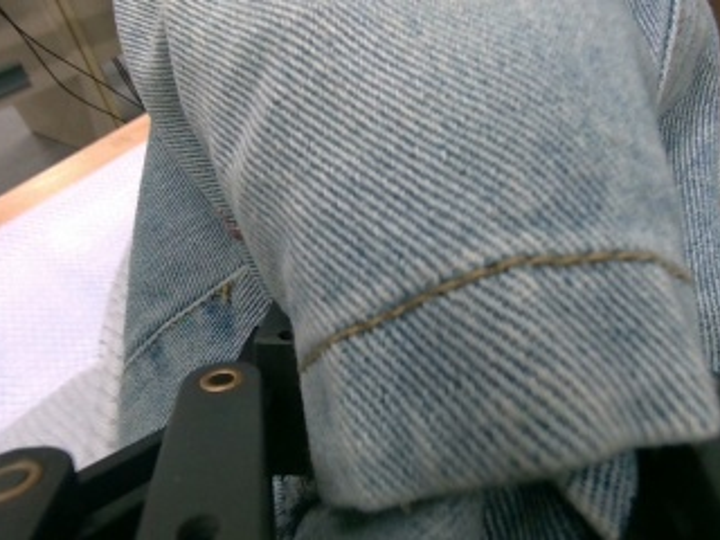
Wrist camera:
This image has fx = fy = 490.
Query: Find the depth of point x=91, y=131. (in cm) Format: JSON
Result: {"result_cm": 153.8}
Query: Quick check: how far is point x=428, y=217 from point x=460, y=34 in cm? Format: JSON
Result: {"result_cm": 2.5}
Query: Find the depth of point x=428, y=217. (in cm) Format: JSON
Result: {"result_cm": 6.0}
Query: Which is at a greater distance from the camera, point x=304, y=86 or point x=111, y=241? Format: JSON
Result: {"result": "point x=111, y=241"}
Query: Where along the depth axis is point x=460, y=34, counting from the camera in cm? Format: JSON
Result: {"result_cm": 6.3}
Query: Give me the depth of point x=403, y=28. (in cm) Format: JSON
Result: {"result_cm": 6.4}
Query: Measure point x=91, y=131 to point x=111, y=241, straight line. (in cm) Format: JSON
Result: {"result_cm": 135.5}
Query: Tell me the distance from the viewpoint to point x=228, y=489. (in cm) Format: JSON
Result: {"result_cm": 5.7}
